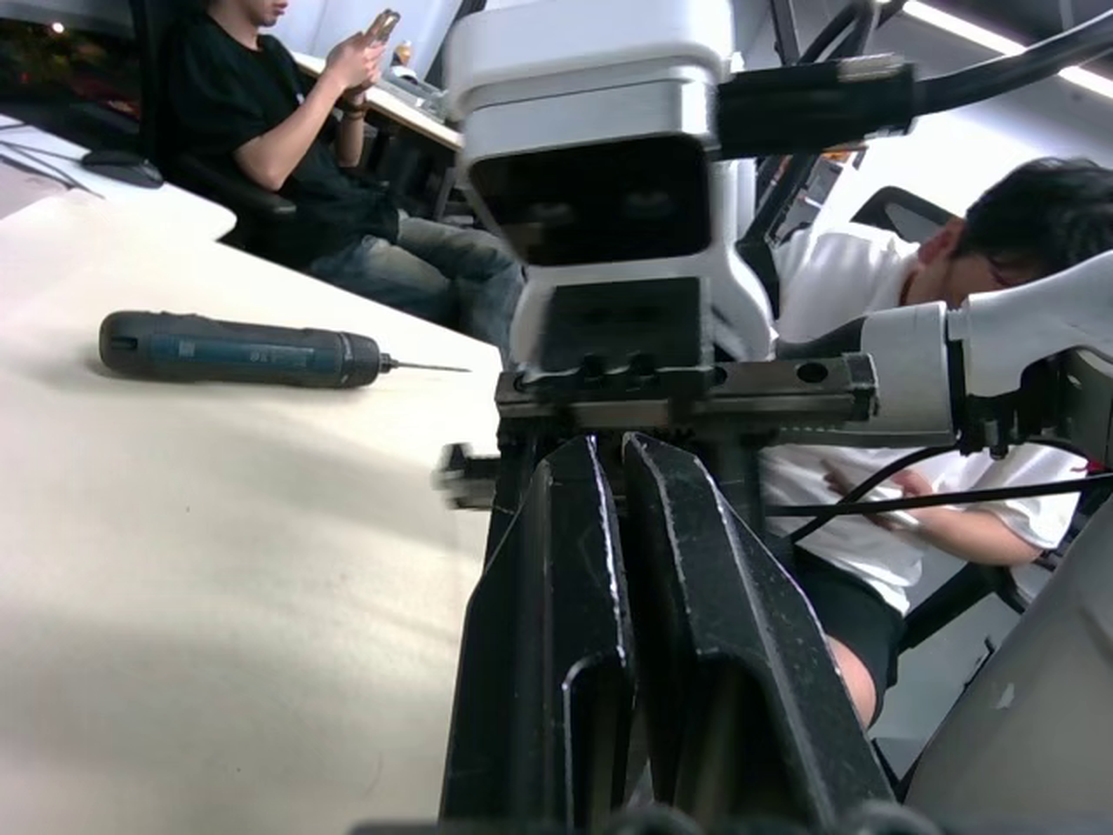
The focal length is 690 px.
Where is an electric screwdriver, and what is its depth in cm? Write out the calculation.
Pixel: (237, 348)
Endpoints: (281, 384), (284, 327)
Size in the image = √((284 − 281)² + (384 − 327)²) = 57 px
Real size ≈ 3.7 cm
Depth = focal length × real size / size in the image = 690 × 3.7 / 57 = 44.8 cm
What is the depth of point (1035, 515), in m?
0.951
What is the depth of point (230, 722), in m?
0.246
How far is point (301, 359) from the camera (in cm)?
44.3
